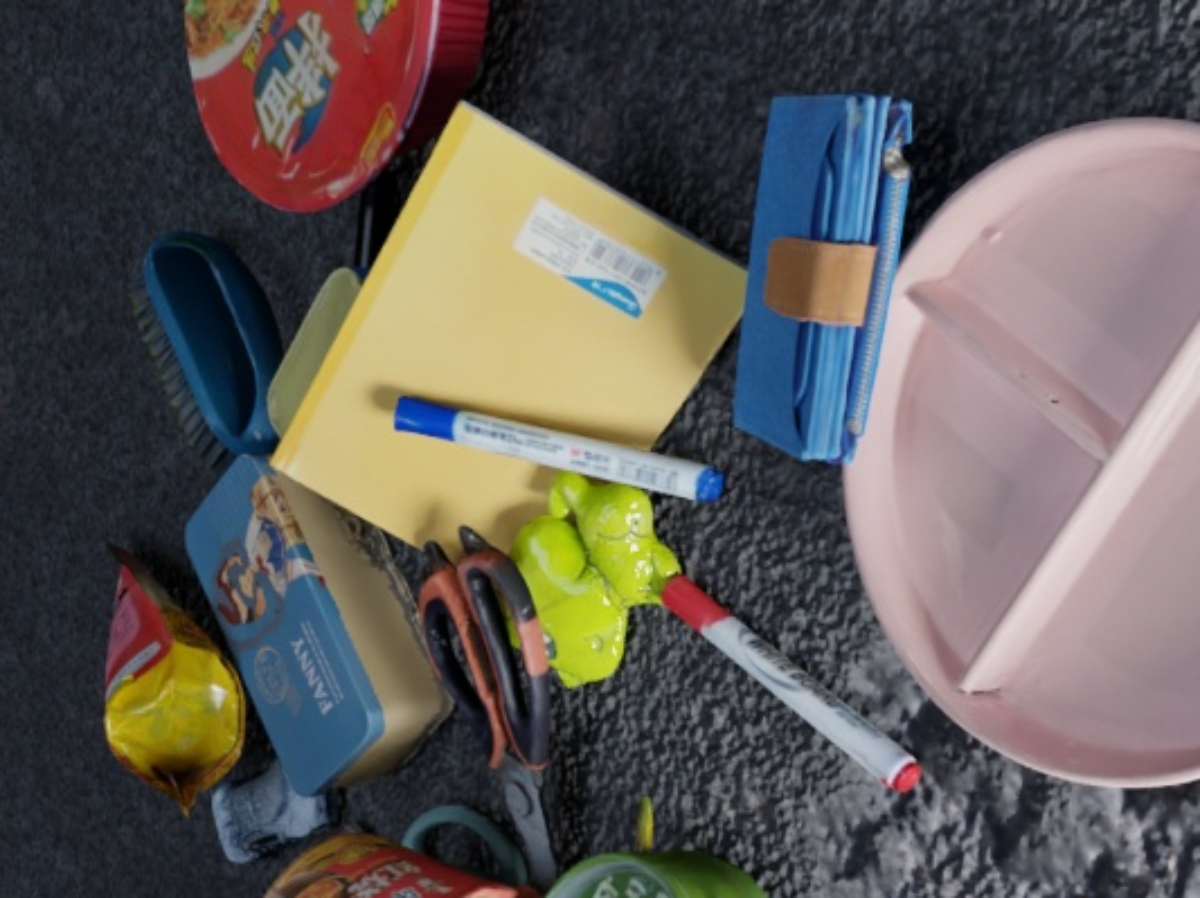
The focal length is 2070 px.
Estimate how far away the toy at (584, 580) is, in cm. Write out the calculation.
Edge pixels: (554, 478), (623, 661)
Physical span ≈ 8.8 cm
Span in pixels = √((623 - 554)² + (661 - 478)²) = 196 px
Distance = focal length · physical span / span in pixels = 2070 · 8.8 / 196 = 92.9 cm
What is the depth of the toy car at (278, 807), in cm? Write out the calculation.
Edge pixels: (220, 846), (327, 798)
Physical span ≈ 6.5 cm
Span in pixels = √((327 - 220)² + (846 - 798)²) = 117 px
Distance = focal length · physical span / span in pixels = 2070 · 6.5 / 117 = 115.0 cm
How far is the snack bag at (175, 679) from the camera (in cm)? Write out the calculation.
Edge pixels: (111, 549), (192, 808)
Physical span ≈ 15.3 cm
Span in pixels = √((192 - 111)² + (808 - 549)²) = 271 px
Distance = focal length · physical span / span in pixels = 2070 · 15.3 / 271 = 116.9 cm
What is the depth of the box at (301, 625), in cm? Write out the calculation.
Edge pixels: (245, 456), (383, 774)
Physical span ≈ 17.8 cm
Span in pixels = √((383 - 245)² + (774 - 456)²) = 347 px
Distance = focal length · physical span / span in pixels = 2070 · 17.8 / 347 = 106.2 cm
